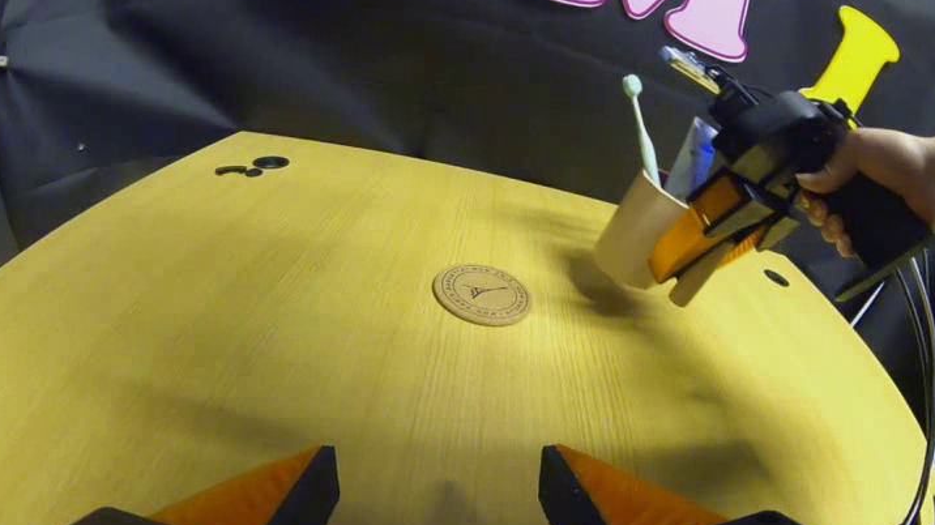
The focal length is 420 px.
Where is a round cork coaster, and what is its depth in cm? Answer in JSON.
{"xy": [481, 294], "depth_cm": 37.4}
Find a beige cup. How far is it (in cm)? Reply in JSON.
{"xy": [635, 229], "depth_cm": 33.7}
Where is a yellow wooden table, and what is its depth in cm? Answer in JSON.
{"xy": [237, 353], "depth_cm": 25.6}
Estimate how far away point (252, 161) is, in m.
0.538
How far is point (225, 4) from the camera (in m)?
0.433
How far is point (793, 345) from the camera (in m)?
0.387
